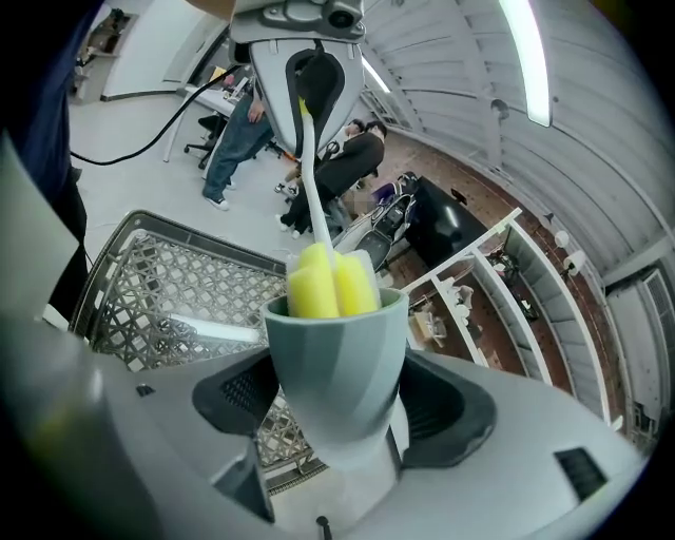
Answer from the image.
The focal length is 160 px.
Along the camera's viewing axis, the spot at pixel (477, 305) is 1.32 meters out.
With the grey-green cup at pixel (338, 370) set to zero depth, the spot at pixel (463, 173) sits at 1.68 meters.
From the lens, the spot at pixel (411, 252) is about 2.03 meters away.
The front-to-back separation from the spot at pixel (248, 333) back to the spot at pixel (439, 179) is 1.65 meters.
Ranking the spot at pixel (236, 314) and the spot at pixel (428, 317) by depth, the farther comes out as the spot at pixel (428, 317).
